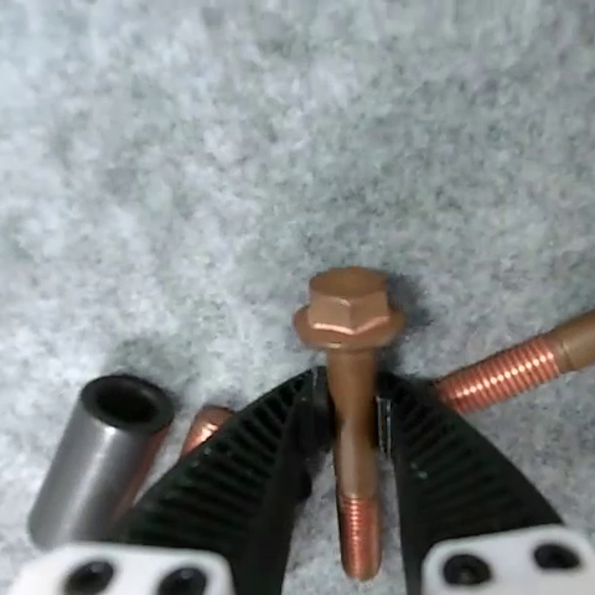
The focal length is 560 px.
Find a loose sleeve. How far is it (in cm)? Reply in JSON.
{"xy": [102, 455], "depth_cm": 10.6}
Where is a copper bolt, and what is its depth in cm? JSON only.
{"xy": [351, 434], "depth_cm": 10.9}
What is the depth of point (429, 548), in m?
0.080
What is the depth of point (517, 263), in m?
0.107
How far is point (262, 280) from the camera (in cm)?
10.7
